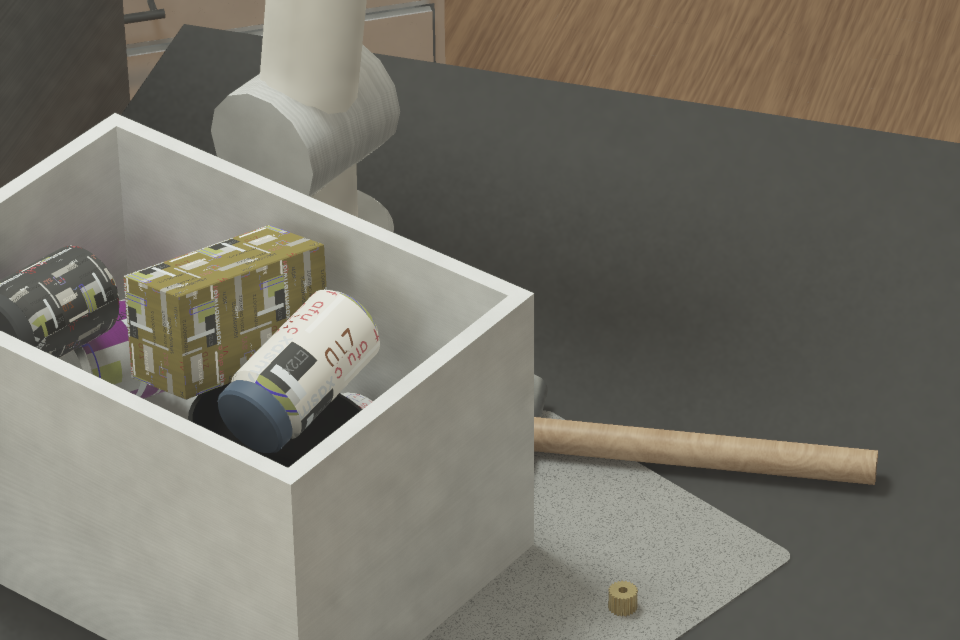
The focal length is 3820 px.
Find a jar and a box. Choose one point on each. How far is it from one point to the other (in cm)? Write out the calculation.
Jar: pixel (299, 371), depth ≈ 257.3 cm
Box: pixel (217, 307), depth ≈ 259.2 cm
Gap across the image ≈ 7.1 cm
Depth gap = 259.2 - 257.3 = 1.9 cm
Total distance = √(gap across the image² + depth gap²) = √(7.1² + 1.9²) = 7.3 cm
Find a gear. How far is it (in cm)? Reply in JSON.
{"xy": [622, 598], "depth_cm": 265.4}
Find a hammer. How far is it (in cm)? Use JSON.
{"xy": [699, 448], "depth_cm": 278.0}
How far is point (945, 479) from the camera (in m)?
2.786
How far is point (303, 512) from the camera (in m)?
2.456
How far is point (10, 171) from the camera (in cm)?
313.7
